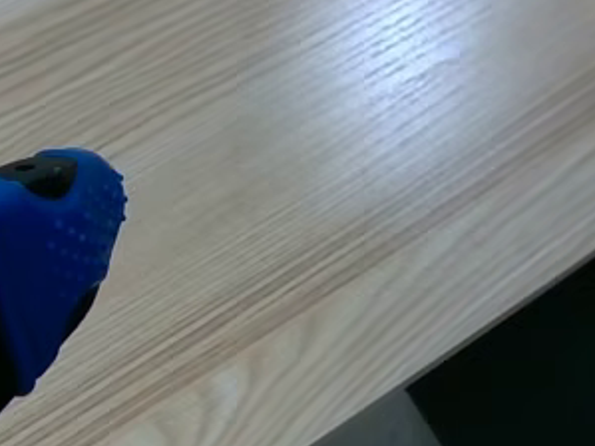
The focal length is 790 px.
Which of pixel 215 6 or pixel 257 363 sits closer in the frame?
pixel 257 363

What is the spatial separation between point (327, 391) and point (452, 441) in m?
0.243

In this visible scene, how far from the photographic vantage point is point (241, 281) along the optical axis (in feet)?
0.882

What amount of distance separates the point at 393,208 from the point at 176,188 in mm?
77

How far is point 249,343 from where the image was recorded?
0.859ft

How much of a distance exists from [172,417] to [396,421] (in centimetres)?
68.7

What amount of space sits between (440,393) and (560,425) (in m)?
0.072

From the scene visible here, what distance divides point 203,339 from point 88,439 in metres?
0.046

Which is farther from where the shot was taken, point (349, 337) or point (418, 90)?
point (418, 90)

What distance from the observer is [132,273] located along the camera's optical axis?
27.5 centimetres

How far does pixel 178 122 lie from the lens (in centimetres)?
29.1

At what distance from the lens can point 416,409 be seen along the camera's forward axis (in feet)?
1.597

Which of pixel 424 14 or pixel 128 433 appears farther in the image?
pixel 424 14

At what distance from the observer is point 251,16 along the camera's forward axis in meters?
0.302

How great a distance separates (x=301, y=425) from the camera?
0.825 feet

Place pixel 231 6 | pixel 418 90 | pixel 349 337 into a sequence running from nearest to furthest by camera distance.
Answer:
pixel 349 337
pixel 418 90
pixel 231 6

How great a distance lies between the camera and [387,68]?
0.287m

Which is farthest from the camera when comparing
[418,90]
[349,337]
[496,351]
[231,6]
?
[496,351]

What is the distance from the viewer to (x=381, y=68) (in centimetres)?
28.7

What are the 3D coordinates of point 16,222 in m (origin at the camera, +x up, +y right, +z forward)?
(0.000, -0.032, 0.093)

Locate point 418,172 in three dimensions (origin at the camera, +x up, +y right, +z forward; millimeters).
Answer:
(18, 43, 272)

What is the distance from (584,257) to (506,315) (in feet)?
0.107

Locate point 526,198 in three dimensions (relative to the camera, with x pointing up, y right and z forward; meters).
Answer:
(0.009, 0.079, 0.264)
